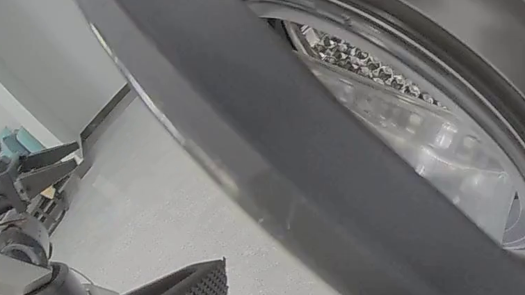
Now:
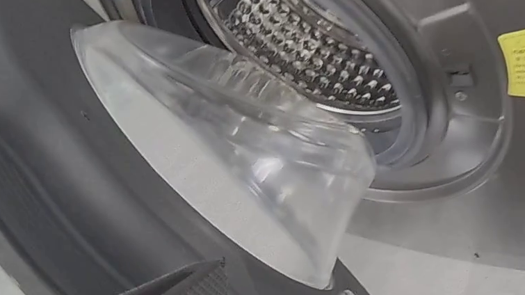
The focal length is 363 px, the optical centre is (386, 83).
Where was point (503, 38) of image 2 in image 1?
out of view
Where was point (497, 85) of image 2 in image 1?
out of view
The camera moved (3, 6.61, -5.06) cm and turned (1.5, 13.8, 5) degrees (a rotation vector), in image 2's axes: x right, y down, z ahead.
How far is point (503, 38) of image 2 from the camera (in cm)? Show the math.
Same point in image 1: out of view, so can't triangulate
Depth by eye ≈ 19.6 cm
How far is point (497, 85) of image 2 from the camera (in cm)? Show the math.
Same point in image 1: out of view, so can't triangulate
Depth by eye ≈ 22.8 cm
